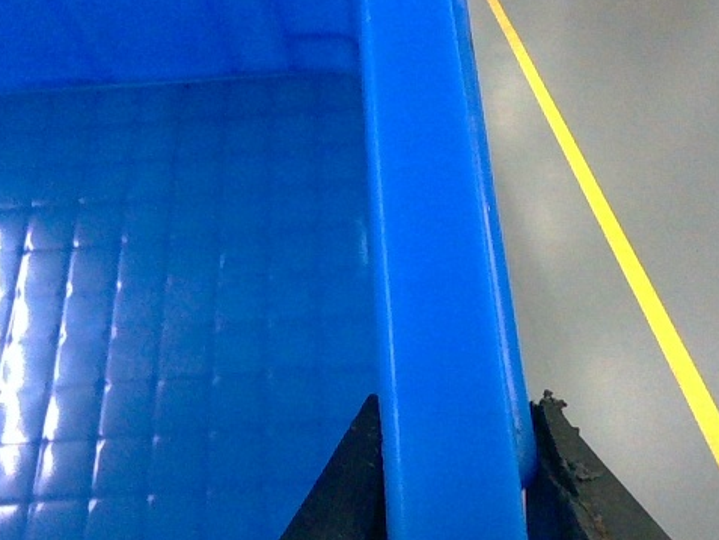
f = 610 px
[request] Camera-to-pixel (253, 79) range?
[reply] 28.3 centimeters.
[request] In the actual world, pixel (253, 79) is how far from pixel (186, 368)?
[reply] 13.6 centimeters.
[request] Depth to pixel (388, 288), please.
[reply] 7.8 centimeters.
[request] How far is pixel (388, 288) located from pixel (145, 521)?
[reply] 18.2 centimeters.
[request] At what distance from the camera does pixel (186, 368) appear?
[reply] 23.9 centimeters.
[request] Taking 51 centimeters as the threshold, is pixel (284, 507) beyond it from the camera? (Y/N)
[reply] N.
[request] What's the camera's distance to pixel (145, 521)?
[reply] 21.7 centimeters.
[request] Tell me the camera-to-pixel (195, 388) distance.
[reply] 23.5 centimeters.
